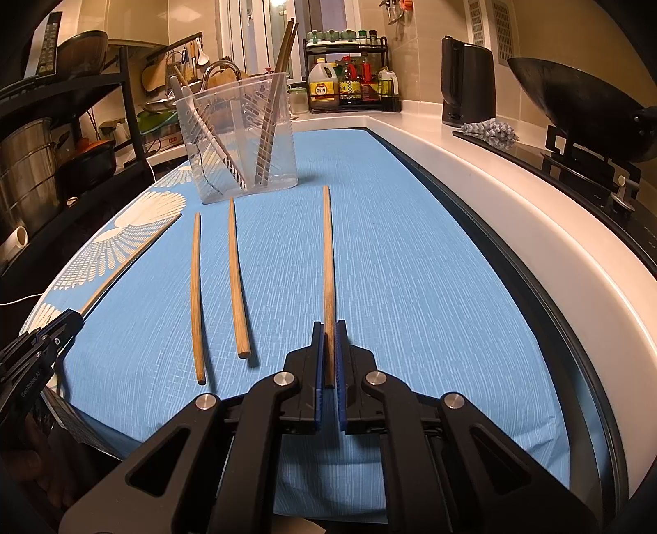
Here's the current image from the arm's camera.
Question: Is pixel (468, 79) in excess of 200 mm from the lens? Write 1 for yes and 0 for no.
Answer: 1

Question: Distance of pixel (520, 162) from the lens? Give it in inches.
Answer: 8.7 in

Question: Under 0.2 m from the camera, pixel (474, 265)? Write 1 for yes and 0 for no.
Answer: 1

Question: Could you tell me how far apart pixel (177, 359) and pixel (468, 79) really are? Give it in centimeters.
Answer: 71.3 cm

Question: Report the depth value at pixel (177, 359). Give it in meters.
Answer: 0.119 m

